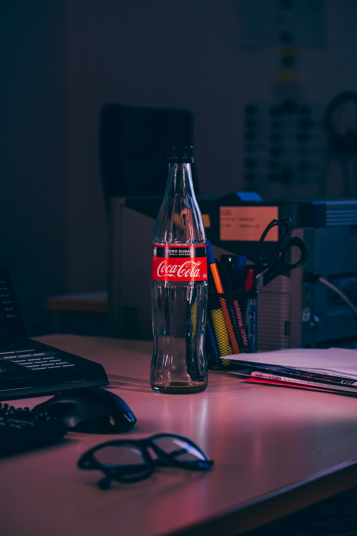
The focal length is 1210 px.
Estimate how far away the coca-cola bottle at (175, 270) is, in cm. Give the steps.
Edges: (178, 145), (178, 393)
Actual size across the line of sight ≈ 28.7 cm
Size in the image = 393 - 145 = 248 px
Distance from the camera = focal length · actual size / size in the image = 1210 · 28.7 / 248 = 140.0 cm
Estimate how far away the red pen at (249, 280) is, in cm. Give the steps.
Edges: (251, 268), (247, 291)
Actual size across the line of sight ≈ 2.9 cm
Size in the image = √((251 - 247)² + (291 - 268)²) = 23 px
Distance from the camera = focal length · actual size / size in the image = 1210 · 2.9 / 23 = 152.6 cm
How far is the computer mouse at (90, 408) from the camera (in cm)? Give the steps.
Edges: (33, 410), (131, 410)
Actual size across the line of sight ≈ 9.8 cm
Size in the image = 131 - 33 = 98 px
Distance from the camera = focal length · actual size / size in the image = 1210 · 9.8 / 98 = 121.0 cm
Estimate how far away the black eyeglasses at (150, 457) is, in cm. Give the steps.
Edges: (81, 469), (199, 448)
Actual size across the line of sight ≈ 11.1 cm
Size in the image = √((199 - 81)² + (469 - 448)²) = 120 px
Distance from the camera = focal length · actual size / size in the image = 1210 · 11.1 / 120 = 111.9 cm
